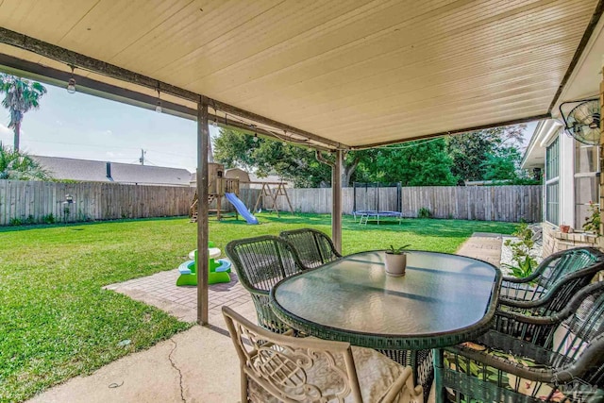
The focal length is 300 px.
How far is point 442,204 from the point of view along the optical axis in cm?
1271

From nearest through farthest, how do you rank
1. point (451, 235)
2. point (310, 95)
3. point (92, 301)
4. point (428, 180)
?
point (310, 95), point (92, 301), point (451, 235), point (428, 180)

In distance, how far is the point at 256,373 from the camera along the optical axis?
3.47ft

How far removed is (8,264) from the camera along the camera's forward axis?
15.5ft

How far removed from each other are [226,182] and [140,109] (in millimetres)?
10409

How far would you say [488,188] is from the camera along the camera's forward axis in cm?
1166

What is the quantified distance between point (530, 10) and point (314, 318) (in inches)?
73.0

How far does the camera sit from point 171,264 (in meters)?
5.06

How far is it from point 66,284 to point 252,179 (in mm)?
22656

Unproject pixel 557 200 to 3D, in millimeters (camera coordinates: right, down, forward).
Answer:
(4107, -15, 4750)

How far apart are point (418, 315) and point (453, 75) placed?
6.27 feet

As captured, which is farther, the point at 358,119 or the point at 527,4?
the point at 358,119

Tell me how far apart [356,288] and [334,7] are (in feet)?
4.77

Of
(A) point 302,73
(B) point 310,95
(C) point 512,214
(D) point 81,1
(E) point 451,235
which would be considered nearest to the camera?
(D) point 81,1

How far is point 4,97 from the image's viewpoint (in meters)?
19.3

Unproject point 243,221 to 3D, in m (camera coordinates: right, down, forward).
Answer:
(-2.31, 0.79, 11.75)

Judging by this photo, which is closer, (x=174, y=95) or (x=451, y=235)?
(x=174, y=95)

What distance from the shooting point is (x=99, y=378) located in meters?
1.98

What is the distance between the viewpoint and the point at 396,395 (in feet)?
3.49

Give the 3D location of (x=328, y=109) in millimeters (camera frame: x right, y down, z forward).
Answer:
(291, -992, 3199)

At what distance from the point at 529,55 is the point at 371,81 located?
1.05 m

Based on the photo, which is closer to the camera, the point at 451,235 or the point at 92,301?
the point at 92,301

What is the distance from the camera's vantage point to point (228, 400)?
5.78ft
